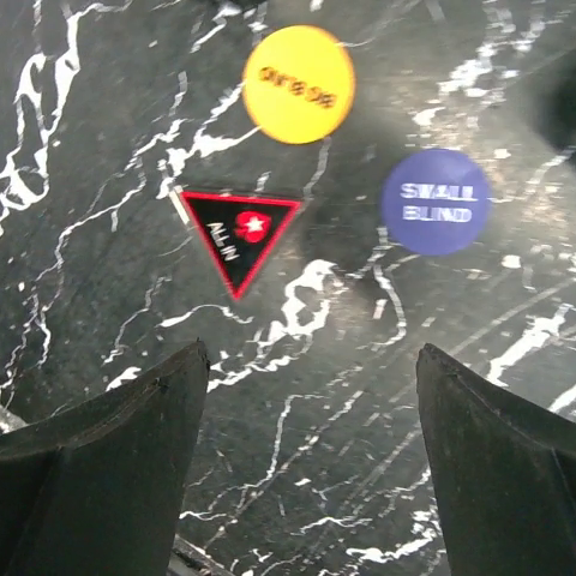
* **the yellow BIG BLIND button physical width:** 49 mm
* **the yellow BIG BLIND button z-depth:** 203 mm
